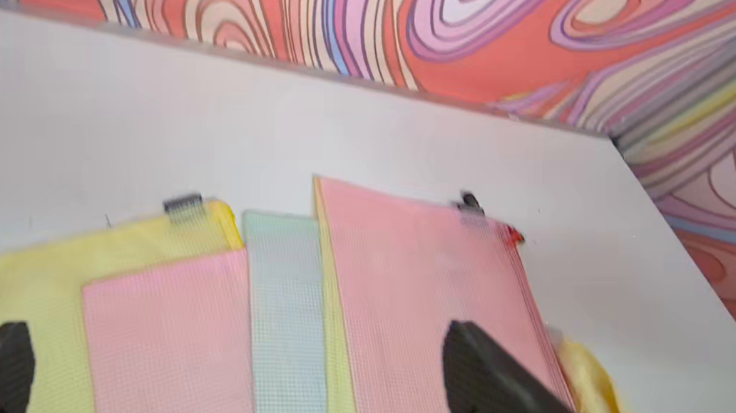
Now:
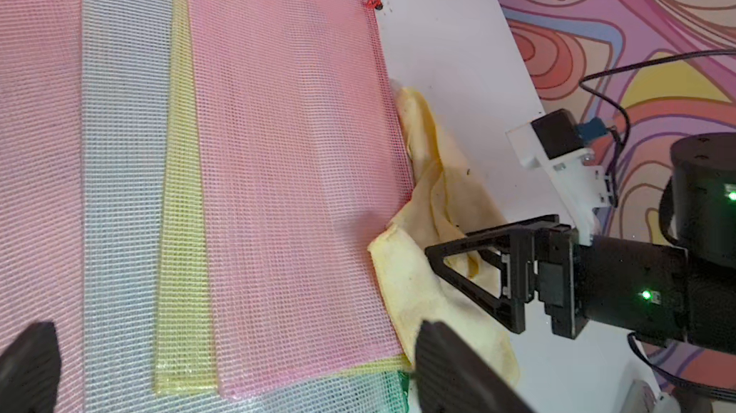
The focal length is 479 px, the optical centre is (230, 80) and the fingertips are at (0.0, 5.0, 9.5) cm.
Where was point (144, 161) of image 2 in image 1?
out of view
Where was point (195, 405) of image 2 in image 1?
out of view
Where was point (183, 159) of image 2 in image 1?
out of view
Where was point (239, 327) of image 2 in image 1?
out of view
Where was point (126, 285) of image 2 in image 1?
out of view
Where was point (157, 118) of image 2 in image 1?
[317, 386]
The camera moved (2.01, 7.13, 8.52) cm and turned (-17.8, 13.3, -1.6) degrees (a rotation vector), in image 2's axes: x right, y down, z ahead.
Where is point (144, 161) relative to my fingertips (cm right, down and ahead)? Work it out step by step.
Same point in image 1: out of view, so can't triangulate
Depth ≈ 31.5 cm
Right of the camera ≈ -5.7 cm
Down from the camera ≈ 5.0 cm
From the fingertips = (right, down, depth) − fingertips = (-5.7, 5.0, 31.5) − (0.0, 5.0, 9.5) = (-5.7, 0.0, 22.0) cm
Is that point where the fingertips would close? no
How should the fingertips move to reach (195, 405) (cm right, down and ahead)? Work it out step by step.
Same point in image 1: out of view, so can't triangulate
Depth ≈ 27.7 cm
Right of the camera ≈ -2.1 cm
Down from the camera ≈ 17.7 cm
From the fingertips = (right, down, depth) − fingertips = (-2.1, 17.7, 27.7) − (0.0, 5.0, 9.5) = (-2.1, 12.7, 18.2) cm
Is that point where the fingertips would close? no
